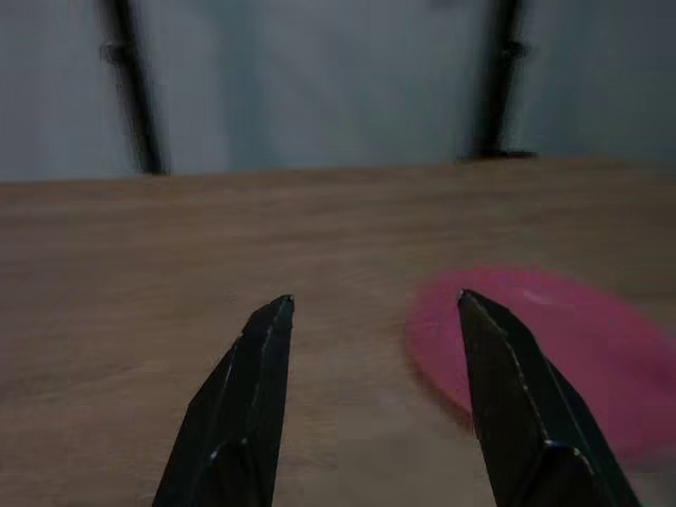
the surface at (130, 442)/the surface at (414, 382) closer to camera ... surface at (130, 442)
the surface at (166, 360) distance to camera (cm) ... 31.6
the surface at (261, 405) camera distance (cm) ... 7.4
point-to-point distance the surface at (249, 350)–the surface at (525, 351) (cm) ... 5.2
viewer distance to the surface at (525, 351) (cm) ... 8.0
